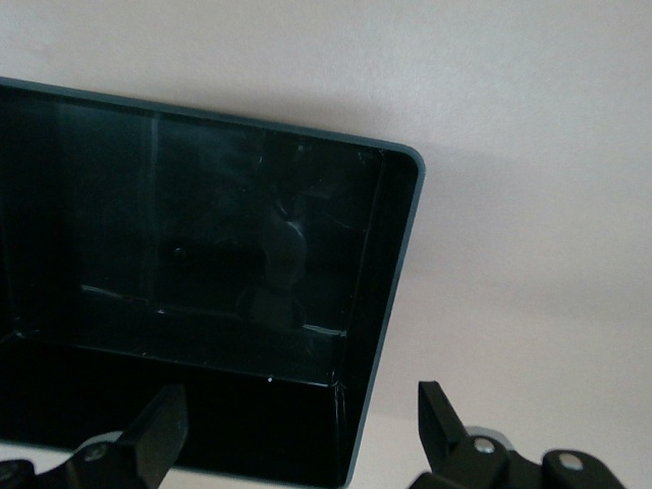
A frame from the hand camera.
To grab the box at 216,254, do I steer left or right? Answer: Left, I think.
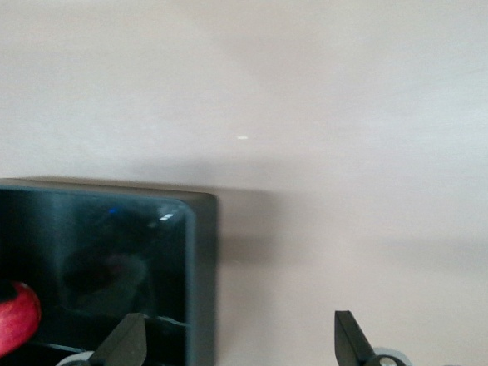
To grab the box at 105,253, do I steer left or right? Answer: Left, I think.
